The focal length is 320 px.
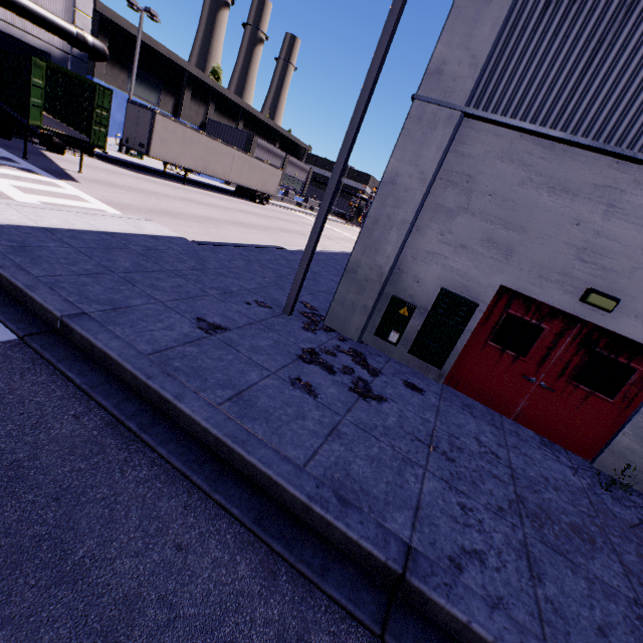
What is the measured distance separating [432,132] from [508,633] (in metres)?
7.03

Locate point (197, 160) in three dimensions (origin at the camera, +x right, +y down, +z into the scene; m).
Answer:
(-9.34, -12.14, 24.20)

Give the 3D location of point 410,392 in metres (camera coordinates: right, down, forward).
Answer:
(1.69, 1.34, 6.10)

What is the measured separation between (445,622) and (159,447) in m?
3.04

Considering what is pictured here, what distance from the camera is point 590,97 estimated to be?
5215mm

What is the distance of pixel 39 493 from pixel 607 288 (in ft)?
26.4

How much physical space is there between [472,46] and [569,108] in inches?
76.3

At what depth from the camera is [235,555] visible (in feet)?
8.91

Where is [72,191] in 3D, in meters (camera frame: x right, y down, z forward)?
(-8.73, -4.57, 11.28)

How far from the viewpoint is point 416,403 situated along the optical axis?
5785mm

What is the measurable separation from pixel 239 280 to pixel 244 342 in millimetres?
3234

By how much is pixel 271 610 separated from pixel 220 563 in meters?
0.53

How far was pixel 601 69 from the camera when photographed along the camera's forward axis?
201 inches

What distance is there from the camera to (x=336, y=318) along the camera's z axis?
7.54 m

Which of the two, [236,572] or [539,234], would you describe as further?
[539,234]

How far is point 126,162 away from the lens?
22188mm

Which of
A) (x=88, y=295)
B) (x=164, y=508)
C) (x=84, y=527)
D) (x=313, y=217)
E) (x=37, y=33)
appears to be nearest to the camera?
(x=84, y=527)

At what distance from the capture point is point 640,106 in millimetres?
5000

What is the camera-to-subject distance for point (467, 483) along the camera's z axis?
426cm

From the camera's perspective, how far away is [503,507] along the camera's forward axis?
4094 millimetres

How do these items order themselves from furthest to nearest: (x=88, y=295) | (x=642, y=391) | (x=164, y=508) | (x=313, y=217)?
1. (x=313, y=217)
2. (x=642, y=391)
3. (x=88, y=295)
4. (x=164, y=508)

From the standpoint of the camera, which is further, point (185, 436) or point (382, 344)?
point (382, 344)

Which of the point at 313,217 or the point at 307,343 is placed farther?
the point at 313,217
